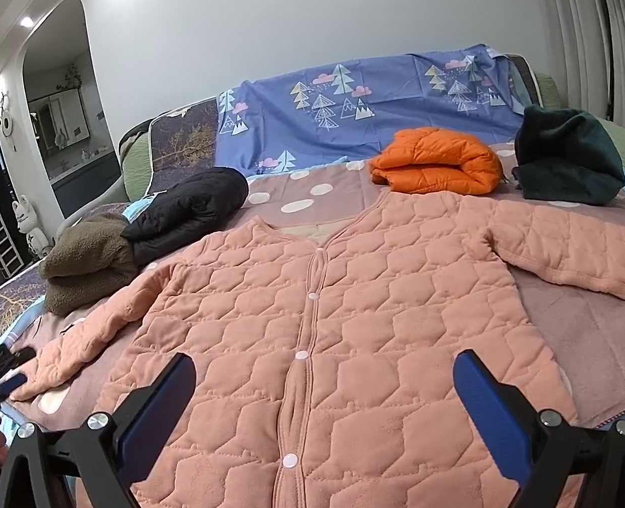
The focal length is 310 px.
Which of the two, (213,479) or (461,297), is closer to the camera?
(213,479)

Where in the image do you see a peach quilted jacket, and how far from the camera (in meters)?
(331, 341), 0.279 meters

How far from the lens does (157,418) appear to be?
0.08m

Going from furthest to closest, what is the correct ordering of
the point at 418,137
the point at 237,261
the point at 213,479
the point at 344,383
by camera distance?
1. the point at 418,137
2. the point at 237,261
3. the point at 344,383
4. the point at 213,479

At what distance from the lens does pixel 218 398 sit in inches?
9.51

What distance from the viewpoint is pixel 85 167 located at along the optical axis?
8.577ft

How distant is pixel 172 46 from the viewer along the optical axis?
1.36 meters

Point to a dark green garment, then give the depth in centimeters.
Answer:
[567, 160], 40.7 centimeters

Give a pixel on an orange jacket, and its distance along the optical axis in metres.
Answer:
[436, 160], 0.497 metres

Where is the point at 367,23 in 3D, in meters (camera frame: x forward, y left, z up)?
(1.148, -0.242, 1.091)

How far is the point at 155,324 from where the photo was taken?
32.4 centimetres

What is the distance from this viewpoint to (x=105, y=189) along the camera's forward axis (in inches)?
111.93

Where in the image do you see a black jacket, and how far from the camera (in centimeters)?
(191, 211), 58.3 centimeters

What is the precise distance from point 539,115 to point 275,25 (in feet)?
4.40

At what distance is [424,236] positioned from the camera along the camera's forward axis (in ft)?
1.28

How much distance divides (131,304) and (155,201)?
1.010 ft

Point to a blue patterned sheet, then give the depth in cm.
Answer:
(361, 100), 117.5 cm

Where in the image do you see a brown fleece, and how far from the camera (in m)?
(85, 266), 0.523 m

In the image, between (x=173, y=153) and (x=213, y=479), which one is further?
(x=173, y=153)

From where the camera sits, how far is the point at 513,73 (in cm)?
97.1

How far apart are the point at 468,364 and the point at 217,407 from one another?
21.4cm

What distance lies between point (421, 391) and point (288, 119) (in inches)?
50.12

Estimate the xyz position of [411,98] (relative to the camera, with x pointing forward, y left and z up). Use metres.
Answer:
(1.117, -0.400, 0.646)
